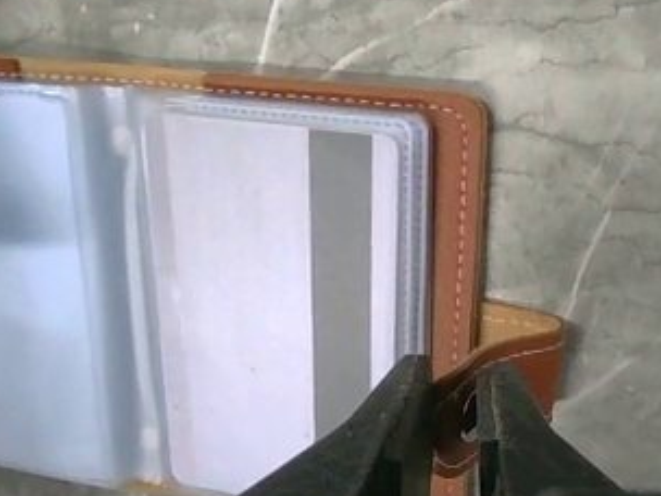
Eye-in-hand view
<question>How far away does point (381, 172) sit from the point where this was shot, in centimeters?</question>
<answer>Around 17.1 centimeters.</answer>
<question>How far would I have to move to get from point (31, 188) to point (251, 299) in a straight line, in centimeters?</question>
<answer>Around 5.4 centimeters.</answer>
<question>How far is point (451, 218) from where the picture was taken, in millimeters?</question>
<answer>Around 169 millimeters.</answer>
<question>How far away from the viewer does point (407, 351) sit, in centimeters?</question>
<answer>Around 17.9 centimeters.</answer>
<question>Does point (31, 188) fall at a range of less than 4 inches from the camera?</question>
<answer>No.</answer>
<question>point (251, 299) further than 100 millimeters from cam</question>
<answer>Yes.</answer>
